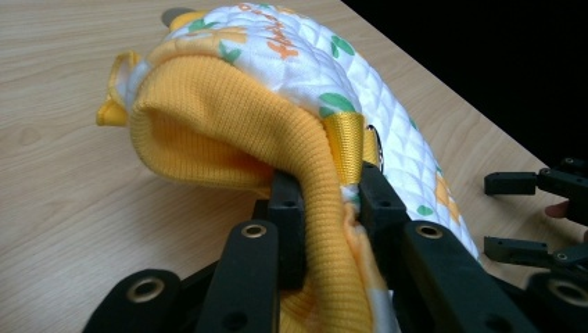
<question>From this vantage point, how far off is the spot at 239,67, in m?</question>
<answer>That's 0.087 m.</answer>
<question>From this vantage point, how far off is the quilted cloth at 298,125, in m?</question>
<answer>That's 0.085 m.</answer>
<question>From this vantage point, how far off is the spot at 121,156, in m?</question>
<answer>That's 0.209 m.</answer>
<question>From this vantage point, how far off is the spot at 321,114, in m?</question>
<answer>That's 0.087 m.</answer>
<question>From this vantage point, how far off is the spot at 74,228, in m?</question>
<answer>That's 0.175 m.</answer>
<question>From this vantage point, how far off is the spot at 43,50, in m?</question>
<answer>That's 0.242 m.</answer>
